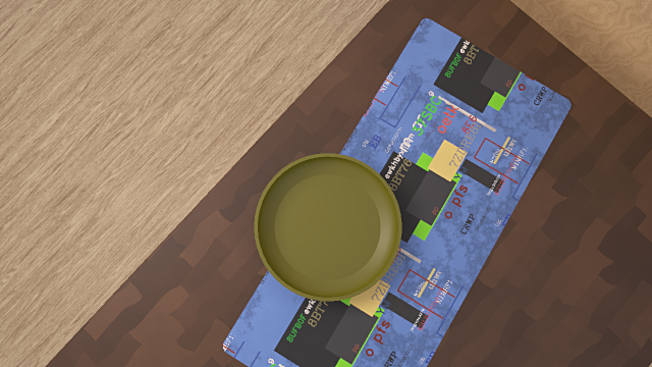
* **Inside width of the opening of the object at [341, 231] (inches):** 7.2 in
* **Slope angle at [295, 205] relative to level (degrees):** 0 degrees
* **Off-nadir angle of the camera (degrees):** 8 degrees
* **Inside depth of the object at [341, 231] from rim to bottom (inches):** 0.8 in
